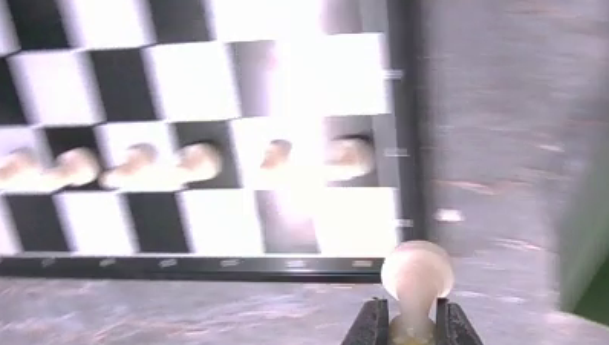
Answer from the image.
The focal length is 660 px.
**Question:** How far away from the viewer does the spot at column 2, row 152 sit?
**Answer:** 332 mm

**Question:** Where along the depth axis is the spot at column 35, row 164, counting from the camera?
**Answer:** 327 mm

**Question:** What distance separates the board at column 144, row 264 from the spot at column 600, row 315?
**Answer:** 211 mm

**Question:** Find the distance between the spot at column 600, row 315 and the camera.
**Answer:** 227 mm

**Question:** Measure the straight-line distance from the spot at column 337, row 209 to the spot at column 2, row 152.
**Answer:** 158 mm

